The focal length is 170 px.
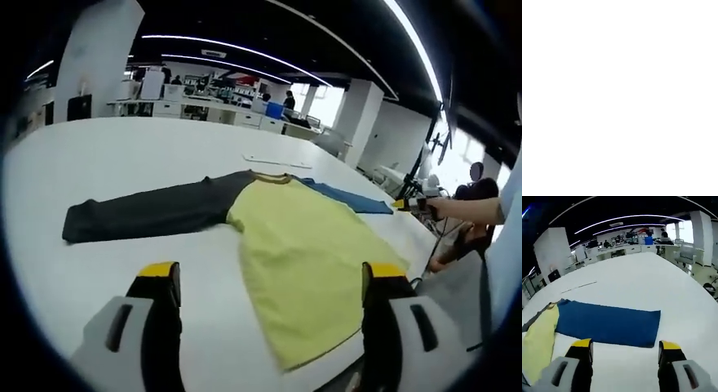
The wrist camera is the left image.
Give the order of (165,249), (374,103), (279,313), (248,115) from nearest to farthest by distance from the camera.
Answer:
(279,313), (165,249), (248,115), (374,103)

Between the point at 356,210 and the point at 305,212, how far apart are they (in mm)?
197

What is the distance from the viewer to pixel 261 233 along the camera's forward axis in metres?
0.28

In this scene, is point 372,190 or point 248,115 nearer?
point 372,190

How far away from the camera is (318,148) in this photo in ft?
3.77

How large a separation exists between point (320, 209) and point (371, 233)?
0.15 m

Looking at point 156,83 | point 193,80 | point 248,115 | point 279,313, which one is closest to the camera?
point 279,313

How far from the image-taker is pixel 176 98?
5.929 ft

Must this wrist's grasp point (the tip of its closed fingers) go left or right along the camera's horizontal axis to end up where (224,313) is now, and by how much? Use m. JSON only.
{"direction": "left", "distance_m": 0.047}

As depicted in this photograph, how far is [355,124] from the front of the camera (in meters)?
3.68

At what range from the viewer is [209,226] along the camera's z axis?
0.26 meters

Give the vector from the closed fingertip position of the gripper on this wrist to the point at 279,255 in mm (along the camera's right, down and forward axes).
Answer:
(20, 45, 123)

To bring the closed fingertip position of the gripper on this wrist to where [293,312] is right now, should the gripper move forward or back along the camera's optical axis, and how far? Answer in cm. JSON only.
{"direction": "forward", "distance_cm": 4.2}

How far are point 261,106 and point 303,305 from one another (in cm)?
306.4

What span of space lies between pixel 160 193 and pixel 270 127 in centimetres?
245.7

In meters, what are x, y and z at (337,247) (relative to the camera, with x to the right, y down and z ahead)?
(0.131, 0.106, 0.296)

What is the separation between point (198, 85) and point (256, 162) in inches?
242.56

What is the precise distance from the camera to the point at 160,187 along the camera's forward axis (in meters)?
0.30

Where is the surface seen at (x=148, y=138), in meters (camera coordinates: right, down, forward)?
(-0.453, -0.200, 0.505)

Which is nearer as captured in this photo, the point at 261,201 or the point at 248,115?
the point at 261,201

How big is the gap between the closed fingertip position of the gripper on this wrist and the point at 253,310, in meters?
0.10

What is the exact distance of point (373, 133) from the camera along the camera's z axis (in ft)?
13.88

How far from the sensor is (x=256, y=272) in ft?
0.69

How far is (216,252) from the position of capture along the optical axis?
0.22 m

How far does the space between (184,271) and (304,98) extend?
23.215 ft

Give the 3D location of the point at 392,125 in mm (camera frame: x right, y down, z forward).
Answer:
(3522, -1891, 3683)
